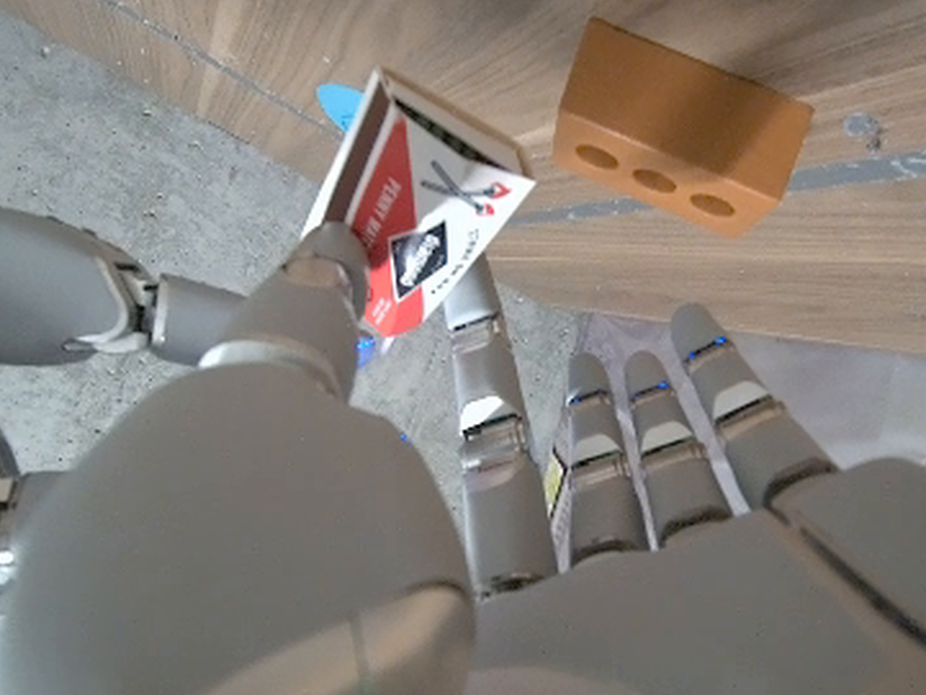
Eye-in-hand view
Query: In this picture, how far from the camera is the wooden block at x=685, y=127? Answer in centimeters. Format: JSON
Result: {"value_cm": 23.7}
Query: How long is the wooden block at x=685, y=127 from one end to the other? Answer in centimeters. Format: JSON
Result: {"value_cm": 10.0}
